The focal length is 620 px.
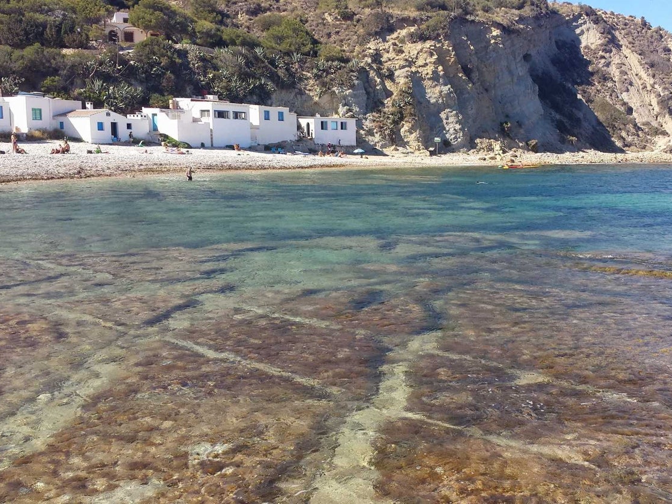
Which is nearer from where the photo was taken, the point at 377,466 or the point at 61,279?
the point at 377,466

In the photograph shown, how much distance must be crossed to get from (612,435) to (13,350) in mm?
6686

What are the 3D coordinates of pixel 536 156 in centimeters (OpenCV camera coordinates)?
(2123, -1016, 6638)

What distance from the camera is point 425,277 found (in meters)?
12.1

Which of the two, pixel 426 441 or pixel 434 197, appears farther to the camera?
pixel 434 197

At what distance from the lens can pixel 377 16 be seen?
233 ft

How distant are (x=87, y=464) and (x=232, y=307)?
15.9 ft

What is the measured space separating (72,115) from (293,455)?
146 feet

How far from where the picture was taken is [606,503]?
4497mm

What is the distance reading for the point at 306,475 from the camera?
192 inches

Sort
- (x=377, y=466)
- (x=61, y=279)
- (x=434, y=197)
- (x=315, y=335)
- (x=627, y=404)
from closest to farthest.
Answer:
1. (x=377, y=466)
2. (x=627, y=404)
3. (x=315, y=335)
4. (x=61, y=279)
5. (x=434, y=197)

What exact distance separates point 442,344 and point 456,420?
2288mm

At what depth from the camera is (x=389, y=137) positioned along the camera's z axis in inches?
2436

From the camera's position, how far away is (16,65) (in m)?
49.3

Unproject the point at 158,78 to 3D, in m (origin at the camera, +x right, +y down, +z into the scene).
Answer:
(-15.93, -15.60, 55.68)

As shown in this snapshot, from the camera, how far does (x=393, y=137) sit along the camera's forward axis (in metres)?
62.0

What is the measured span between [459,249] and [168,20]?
5731 centimetres

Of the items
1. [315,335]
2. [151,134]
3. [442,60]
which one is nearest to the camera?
[315,335]

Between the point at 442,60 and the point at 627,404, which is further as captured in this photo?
the point at 442,60

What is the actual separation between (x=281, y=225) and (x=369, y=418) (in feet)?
45.2

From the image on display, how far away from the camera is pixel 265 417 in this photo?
19.3 feet

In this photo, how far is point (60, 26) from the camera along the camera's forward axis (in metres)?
57.7

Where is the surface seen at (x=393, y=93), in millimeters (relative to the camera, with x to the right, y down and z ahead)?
(5990, -16608, 65219)
